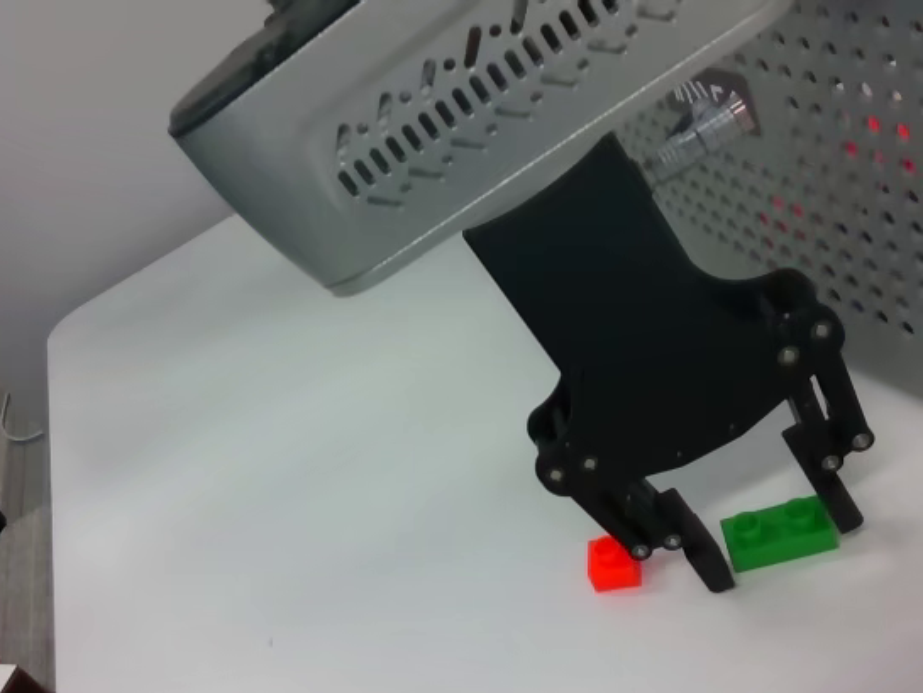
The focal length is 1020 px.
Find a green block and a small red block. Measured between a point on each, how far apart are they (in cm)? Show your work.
Green block: pixel (796, 529), depth ≈ 31.7 cm
Small red block: pixel (612, 568), depth ≈ 33.5 cm
Gap across the image ≈ 5.5 cm
Depth gap = 33.5 - 31.7 = 1.8 cm
Straight-line distance = √(gap across the image² + depth gap²) = √(5.5² + 1.8²) = 5.8 cm
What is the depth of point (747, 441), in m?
0.36
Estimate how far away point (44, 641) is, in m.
1.79
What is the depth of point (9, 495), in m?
2.24
